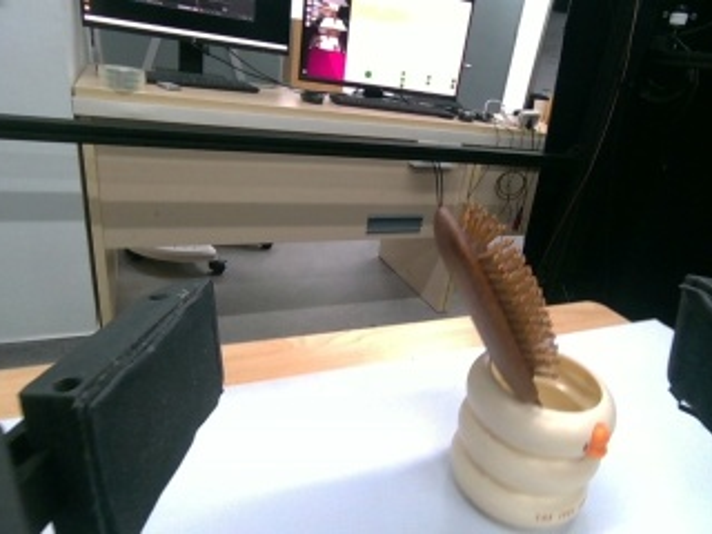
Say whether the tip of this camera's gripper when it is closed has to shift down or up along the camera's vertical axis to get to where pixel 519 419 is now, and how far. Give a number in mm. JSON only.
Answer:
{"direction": "down", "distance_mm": 88}

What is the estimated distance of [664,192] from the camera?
1393 mm

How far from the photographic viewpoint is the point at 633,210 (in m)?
1.466

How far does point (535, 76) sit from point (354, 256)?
3.178 meters

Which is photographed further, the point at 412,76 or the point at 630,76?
the point at 412,76

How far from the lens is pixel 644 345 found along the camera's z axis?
0.584m

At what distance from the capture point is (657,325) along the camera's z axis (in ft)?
2.096

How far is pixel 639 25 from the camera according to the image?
124.0 cm

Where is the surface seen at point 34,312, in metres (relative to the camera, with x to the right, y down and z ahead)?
(-0.856, 0.122, 1.353)

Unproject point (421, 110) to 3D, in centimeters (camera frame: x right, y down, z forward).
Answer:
(23.4, -55.2, 168.7)

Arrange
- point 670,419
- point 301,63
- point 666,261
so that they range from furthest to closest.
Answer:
1. point 301,63
2. point 666,261
3. point 670,419

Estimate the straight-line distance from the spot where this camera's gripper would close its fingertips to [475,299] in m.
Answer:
0.160

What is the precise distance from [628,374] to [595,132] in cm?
107.6

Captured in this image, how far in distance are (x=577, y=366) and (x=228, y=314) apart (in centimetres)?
151.8

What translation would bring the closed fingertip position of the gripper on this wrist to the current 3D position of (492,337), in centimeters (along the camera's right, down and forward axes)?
(6.2, 3.3, 16.5)

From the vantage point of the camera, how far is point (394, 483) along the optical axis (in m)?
0.354

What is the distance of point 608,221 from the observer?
146.8cm

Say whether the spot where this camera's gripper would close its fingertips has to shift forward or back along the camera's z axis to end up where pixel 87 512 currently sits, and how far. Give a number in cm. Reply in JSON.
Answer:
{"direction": "back", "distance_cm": 5.1}

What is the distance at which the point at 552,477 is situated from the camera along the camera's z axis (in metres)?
0.301

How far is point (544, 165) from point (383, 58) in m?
0.736

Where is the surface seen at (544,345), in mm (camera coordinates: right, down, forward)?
(110, 46, 274)

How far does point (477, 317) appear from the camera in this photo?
28.0 centimetres

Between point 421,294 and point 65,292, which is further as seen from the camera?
point 421,294

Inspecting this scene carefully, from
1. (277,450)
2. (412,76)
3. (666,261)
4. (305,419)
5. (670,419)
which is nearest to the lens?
(277,450)

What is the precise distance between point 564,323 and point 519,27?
15.633ft

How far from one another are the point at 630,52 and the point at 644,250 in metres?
0.596

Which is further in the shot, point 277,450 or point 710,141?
point 710,141
